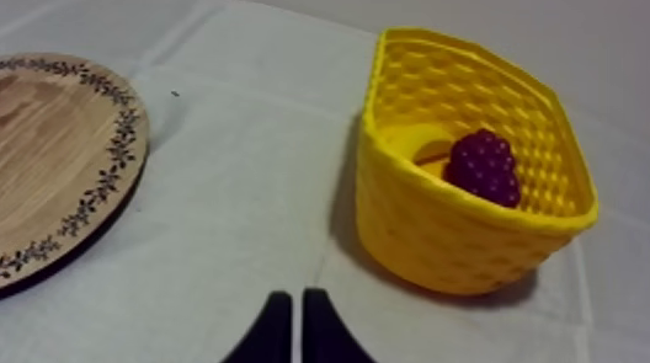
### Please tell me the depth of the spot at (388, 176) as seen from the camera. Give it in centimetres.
About 27.9 centimetres.

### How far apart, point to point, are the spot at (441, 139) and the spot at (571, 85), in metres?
About 0.312 metres.

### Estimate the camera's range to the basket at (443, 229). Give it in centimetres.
About 28.1 centimetres.

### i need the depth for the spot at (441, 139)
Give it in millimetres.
About 455 millimetres.

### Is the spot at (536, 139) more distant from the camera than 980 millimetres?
No.

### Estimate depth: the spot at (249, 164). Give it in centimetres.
About 39.0 centimetres.

